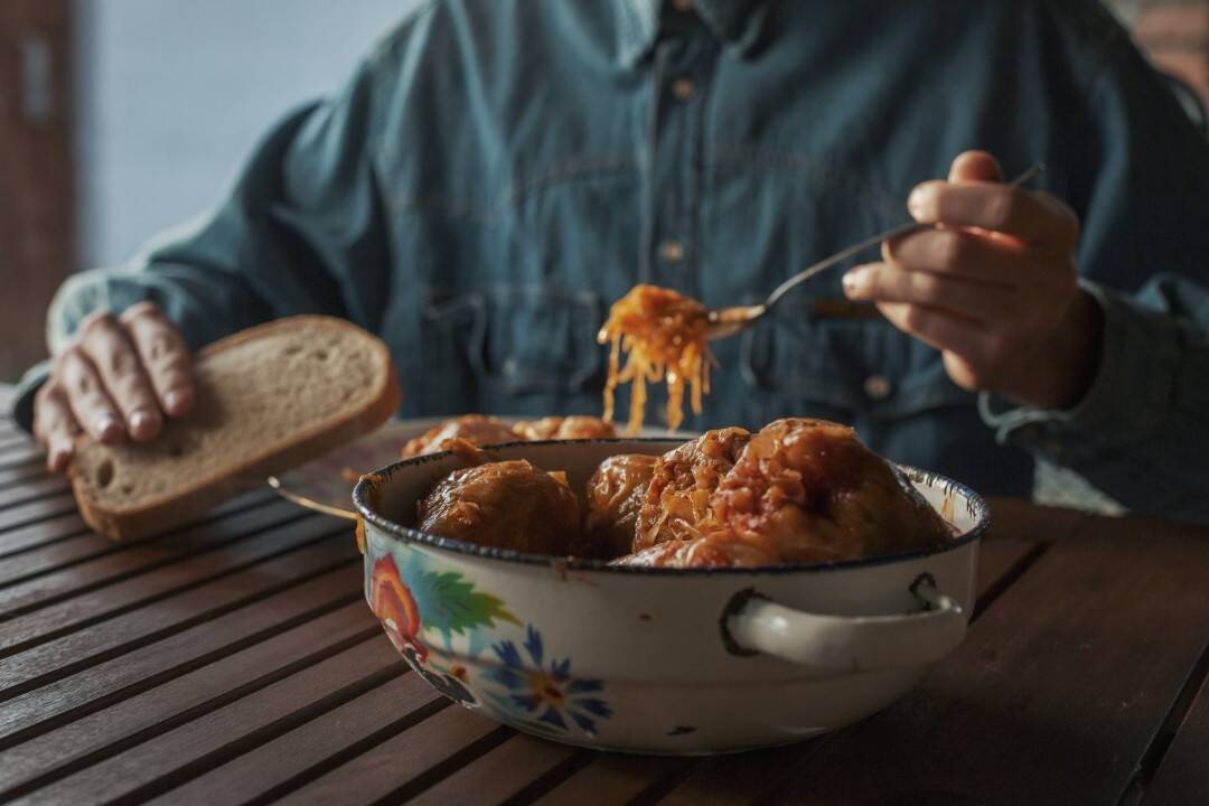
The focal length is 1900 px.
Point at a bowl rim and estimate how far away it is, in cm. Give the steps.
Position in the image: (653, 572)
Endpoints: (358, 514), (982, 533)
Size in pixels = sqrt((982 - 358)^2 + (533 - 514)^2) = 624 px
Physical size ≈ 21.5 cm
Depth = focal length * physical size / size in pixels = 1900 * 21.5 / 624 = 65.5 cm
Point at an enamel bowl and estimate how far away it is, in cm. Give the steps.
Position in the image: (658, 624)
Endpoints: (367, 599), (957, 643)
Size in pixels = sqrt((957 - 367)^2 + (643 - 599)^2) = 592 px
Physical size ≈ 19.9 cm
Depth = focal length * physical size / size in pixels = 1900 * 19.9 / 592 = 63.9 cm
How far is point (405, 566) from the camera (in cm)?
65.7
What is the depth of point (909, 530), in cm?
65.9
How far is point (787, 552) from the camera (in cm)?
64.3
